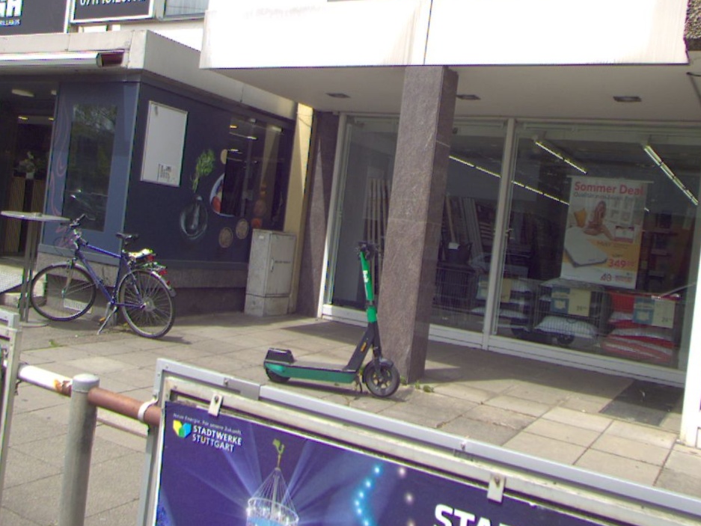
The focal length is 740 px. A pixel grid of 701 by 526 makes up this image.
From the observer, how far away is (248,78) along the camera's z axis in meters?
8.44

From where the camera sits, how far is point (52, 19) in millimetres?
8745

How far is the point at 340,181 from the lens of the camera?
10308mm

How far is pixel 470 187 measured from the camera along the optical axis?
47.0 ft

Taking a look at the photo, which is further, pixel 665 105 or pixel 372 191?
pixel 372 191

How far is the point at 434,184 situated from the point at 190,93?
11.4ft

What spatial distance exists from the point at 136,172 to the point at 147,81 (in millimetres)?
970

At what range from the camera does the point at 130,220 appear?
8.08 m

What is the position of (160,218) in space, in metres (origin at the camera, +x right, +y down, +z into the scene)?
(-2.21, -0.50, 8.49)

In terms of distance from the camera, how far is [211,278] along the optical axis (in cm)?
939

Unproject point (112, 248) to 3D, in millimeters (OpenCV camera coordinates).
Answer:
(-2636, -166, 8095)

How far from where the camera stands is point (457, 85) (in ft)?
23.1

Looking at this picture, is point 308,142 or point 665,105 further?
point 308,142

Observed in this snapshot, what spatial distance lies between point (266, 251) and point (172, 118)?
7.41 feet

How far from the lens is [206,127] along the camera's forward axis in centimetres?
897

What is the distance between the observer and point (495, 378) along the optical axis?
7587 millimetres

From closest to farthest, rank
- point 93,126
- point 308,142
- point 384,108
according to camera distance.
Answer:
1. point 93,126
2. point 384,108
3. point 308,142

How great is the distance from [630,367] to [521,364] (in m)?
1.18

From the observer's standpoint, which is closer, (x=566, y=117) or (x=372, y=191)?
(x=566, y=117)

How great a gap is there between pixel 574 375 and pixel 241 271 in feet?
14.5

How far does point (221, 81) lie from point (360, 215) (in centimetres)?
293

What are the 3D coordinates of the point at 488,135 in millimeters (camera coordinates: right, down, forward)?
(1851, -1653, 9898)

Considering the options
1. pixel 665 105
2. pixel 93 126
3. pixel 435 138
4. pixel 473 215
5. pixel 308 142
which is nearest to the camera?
pixel 435 138
